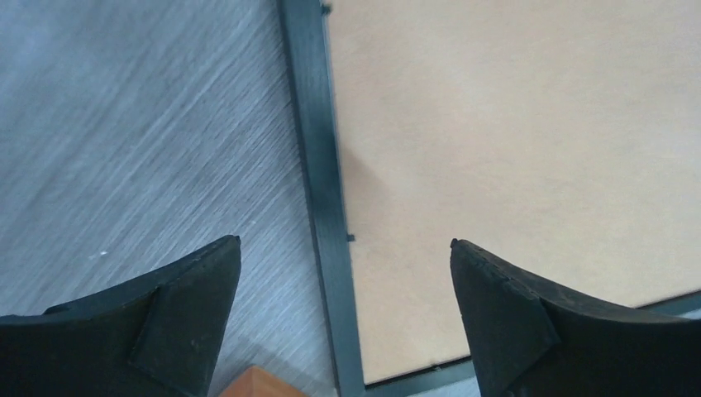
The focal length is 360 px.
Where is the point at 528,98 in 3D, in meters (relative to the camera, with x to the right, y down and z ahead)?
(0.106, -0.061, 0.211)

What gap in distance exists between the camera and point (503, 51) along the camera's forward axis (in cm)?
19.8

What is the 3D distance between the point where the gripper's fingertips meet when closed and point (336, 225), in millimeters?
58

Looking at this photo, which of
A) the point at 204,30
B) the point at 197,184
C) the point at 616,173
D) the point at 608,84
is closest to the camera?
the point at 204,30

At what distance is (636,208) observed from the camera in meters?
0.269

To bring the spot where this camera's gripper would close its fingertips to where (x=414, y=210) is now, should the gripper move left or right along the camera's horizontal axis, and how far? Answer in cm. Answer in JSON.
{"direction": "right", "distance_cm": 4.1}

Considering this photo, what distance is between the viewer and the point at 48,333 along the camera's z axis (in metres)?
0.054

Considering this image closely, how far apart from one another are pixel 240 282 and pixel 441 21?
19.0 cm

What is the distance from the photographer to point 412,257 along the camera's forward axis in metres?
0.228

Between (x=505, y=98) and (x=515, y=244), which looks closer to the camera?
(x=505, y=98)

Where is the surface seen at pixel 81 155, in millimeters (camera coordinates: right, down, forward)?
(-137, -23, 180)

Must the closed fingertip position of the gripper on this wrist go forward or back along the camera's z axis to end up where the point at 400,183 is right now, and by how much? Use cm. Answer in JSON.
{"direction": "forward", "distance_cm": 5.9}

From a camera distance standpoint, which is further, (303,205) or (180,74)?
(303,205)

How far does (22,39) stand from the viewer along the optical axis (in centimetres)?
16.0

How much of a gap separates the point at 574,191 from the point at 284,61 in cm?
20.9

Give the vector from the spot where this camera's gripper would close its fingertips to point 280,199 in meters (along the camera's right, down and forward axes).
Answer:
(-0.039, -0.018, 0.065)

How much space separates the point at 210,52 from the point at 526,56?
17.3 centimetres

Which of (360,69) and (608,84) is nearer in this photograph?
(360,69)

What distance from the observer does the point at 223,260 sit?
0.128m

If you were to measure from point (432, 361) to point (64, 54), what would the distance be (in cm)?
29.1

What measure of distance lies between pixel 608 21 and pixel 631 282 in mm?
209

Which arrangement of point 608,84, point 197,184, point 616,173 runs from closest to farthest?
1. point 197,184
2. point 608,84
3. point 616,173

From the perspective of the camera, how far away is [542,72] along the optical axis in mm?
209

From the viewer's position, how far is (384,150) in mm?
200

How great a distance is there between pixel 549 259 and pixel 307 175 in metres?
0.189

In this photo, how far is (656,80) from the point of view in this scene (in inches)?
9.21

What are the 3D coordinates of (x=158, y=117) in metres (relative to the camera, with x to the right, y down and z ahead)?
(-0.099, -0.043, 0.183)
